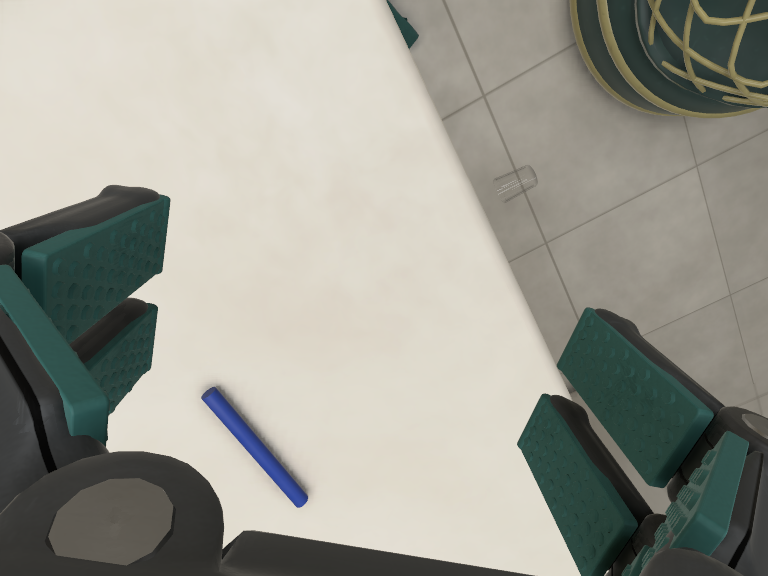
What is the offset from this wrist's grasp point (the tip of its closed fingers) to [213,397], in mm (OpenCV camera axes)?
(-153, 87, 292)

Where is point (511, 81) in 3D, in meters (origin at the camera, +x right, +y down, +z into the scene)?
(0.287, -0.465, 1.026)

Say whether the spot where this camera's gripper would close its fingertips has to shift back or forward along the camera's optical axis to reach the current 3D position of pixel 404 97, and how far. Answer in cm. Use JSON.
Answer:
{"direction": "forward", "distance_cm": 21.5}

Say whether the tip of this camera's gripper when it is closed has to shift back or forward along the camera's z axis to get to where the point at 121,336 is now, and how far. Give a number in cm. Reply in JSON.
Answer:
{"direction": "back", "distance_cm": 2.3}

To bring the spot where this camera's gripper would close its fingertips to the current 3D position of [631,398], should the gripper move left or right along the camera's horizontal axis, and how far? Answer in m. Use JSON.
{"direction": "right", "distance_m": 0.061}

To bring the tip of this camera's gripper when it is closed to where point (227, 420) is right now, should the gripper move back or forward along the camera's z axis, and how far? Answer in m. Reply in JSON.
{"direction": "forward", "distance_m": 0.301}

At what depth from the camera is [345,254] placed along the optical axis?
388 mm

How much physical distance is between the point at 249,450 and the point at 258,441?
11 mm

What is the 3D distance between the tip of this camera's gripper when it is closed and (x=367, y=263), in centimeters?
26.7

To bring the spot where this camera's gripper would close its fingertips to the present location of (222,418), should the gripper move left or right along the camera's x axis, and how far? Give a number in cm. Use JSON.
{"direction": "left", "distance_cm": 14.7}

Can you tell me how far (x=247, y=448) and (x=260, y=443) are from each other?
0.01 m

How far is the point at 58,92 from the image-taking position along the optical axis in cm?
33.0

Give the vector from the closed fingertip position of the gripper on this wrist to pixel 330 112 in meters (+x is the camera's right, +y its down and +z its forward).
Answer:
(-0.036, -0.146, 0.216)

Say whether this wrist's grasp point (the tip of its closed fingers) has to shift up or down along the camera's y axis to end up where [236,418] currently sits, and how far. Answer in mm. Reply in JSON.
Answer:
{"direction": "down", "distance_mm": 111}

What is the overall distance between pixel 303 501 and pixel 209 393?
156 millimetres

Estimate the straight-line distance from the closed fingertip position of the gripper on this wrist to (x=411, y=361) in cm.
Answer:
31.1

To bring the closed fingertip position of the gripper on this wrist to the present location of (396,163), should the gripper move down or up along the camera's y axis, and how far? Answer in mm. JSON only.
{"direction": "up", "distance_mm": 112}

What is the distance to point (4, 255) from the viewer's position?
65 mm

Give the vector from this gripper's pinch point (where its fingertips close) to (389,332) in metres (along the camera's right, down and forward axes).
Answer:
(0.010, 0.027, 0.291)

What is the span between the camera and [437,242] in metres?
0.39
